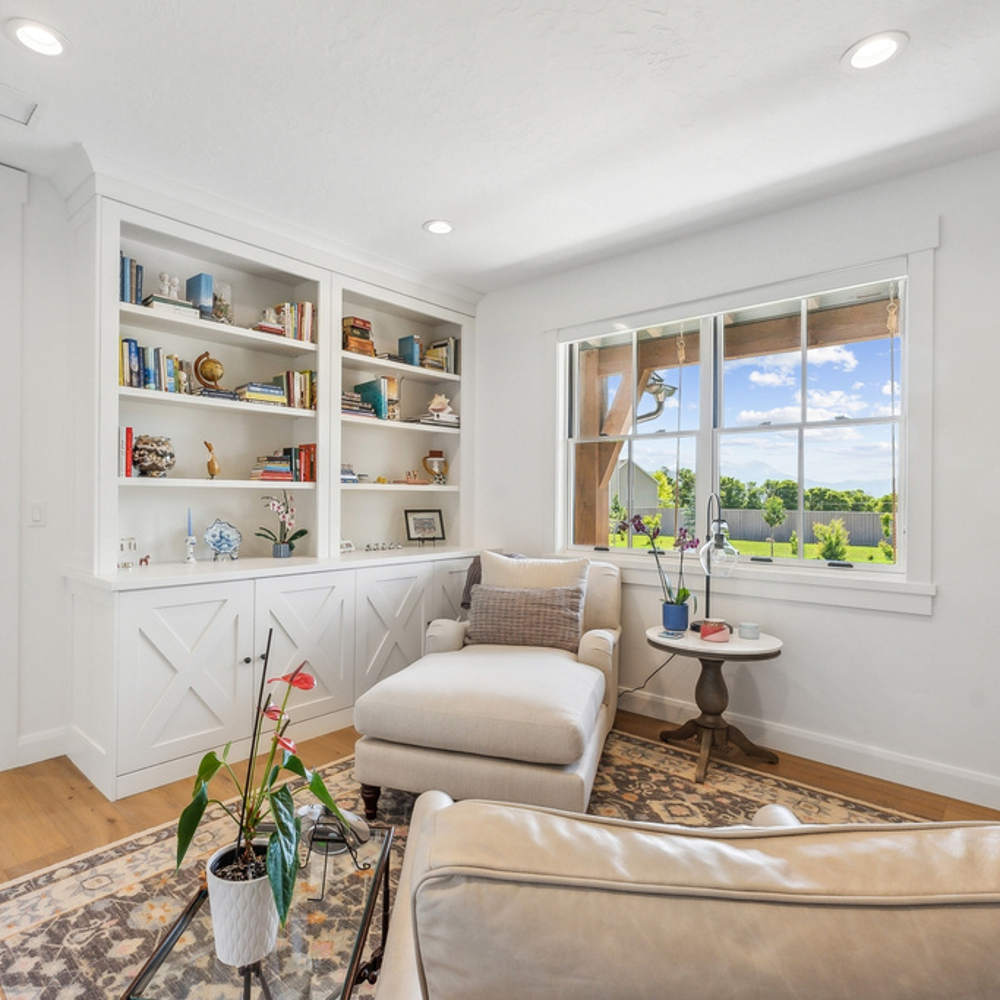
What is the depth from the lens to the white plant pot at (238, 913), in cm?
109.3
